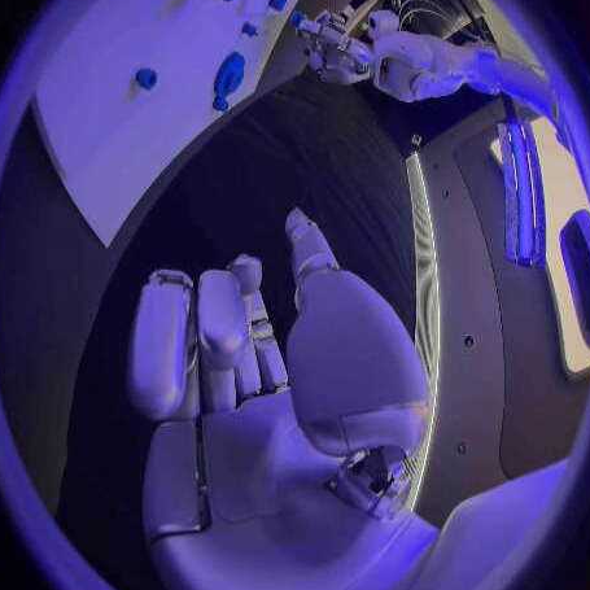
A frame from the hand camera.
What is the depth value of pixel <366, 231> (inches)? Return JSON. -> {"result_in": 47.5}
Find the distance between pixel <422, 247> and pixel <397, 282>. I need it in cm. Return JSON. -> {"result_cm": 82.3}
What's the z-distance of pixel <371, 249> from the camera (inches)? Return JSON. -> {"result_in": 48.1}
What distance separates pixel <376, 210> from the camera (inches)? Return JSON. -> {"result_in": 53.4}
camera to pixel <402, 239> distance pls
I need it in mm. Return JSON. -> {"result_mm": 1659}
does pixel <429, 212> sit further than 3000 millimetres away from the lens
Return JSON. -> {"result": false}
